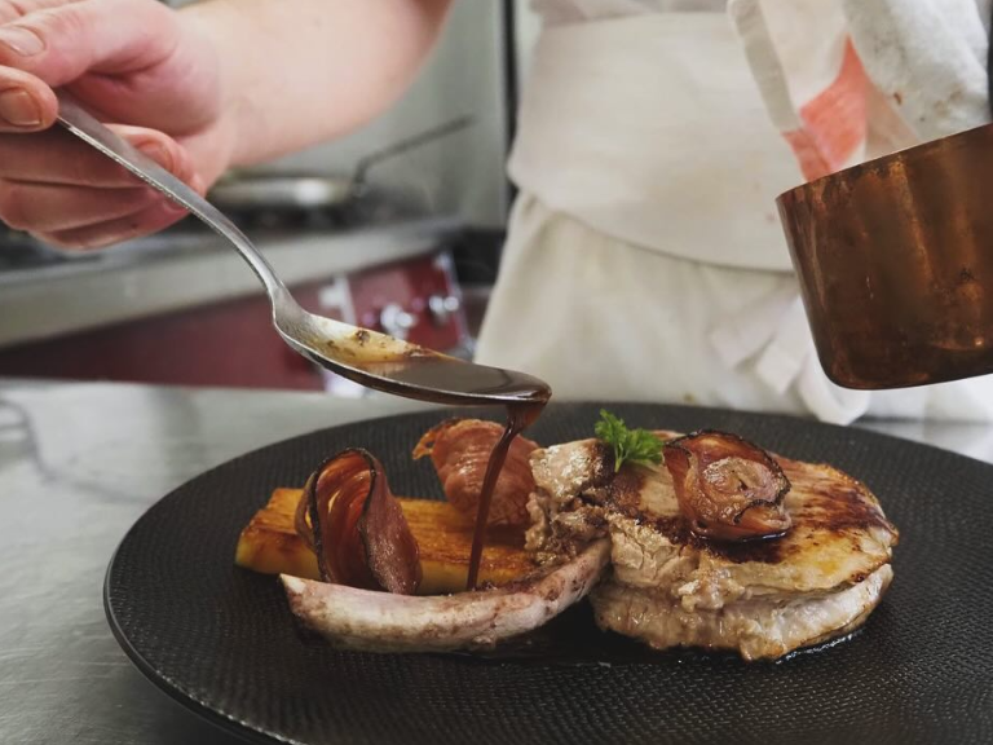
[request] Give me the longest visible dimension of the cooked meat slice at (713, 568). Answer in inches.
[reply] 3.8 in
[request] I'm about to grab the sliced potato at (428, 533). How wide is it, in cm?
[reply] 2.7 cm
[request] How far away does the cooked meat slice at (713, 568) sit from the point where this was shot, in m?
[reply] 0.415 m
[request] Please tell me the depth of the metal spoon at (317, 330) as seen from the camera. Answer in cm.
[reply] 44.3 cm
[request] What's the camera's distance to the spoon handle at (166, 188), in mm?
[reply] 452 mm
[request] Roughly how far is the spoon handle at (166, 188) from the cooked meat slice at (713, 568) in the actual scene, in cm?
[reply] 19.4 cm
